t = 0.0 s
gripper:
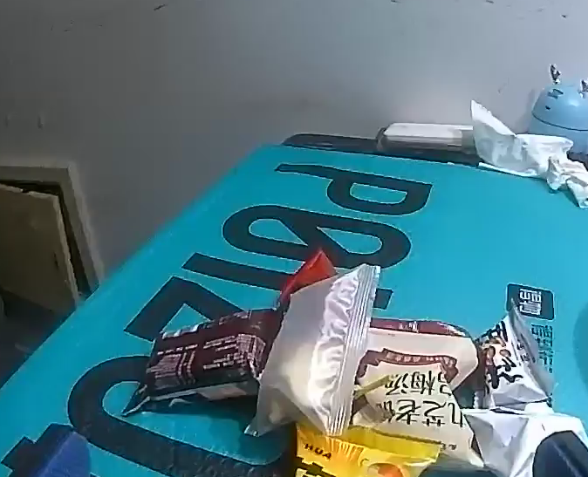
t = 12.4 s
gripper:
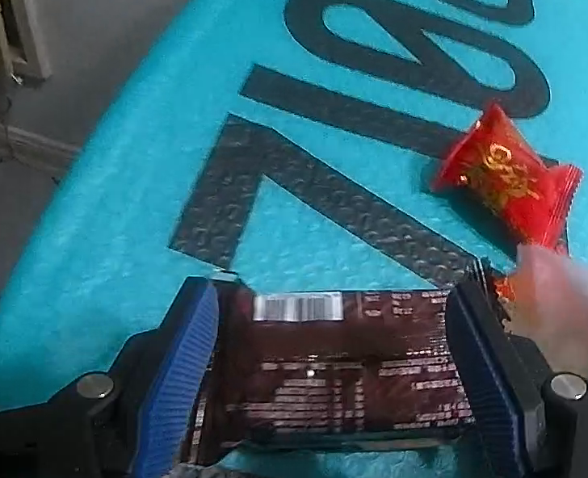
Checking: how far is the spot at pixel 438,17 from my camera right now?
Approximately 29.0 cm.
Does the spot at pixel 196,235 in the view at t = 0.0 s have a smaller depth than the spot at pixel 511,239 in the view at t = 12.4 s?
No.
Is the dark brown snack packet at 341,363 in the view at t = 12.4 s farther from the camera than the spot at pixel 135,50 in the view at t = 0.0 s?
No.
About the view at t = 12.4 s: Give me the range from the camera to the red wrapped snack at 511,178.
Approximately 19.5 cm.
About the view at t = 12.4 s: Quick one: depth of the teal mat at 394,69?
Approximately 25.7 cm.
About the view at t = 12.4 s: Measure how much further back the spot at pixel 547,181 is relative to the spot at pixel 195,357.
Approximately 8.8 cm.
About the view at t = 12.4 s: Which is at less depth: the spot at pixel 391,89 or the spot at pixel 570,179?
The spot at pixel 570,179.
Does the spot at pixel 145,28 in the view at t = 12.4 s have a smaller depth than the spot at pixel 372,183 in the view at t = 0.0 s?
No.
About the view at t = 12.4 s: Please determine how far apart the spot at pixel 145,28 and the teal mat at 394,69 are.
Approximately 53.8 cm.
